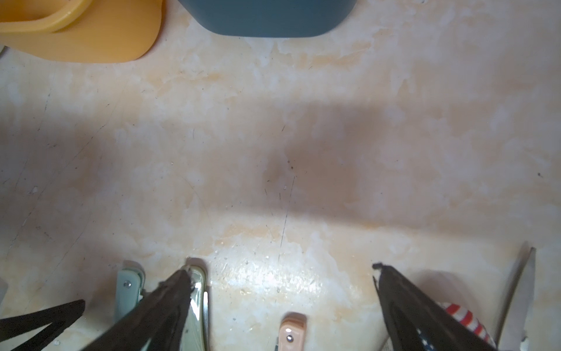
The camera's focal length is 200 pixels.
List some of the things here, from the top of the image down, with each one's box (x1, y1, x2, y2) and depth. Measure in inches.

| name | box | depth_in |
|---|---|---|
| dark blue plastic container | [179, 0, 356, 37] | 5.5 |
| red white striped object | [438, 302, 496, 348] | 5.1 |

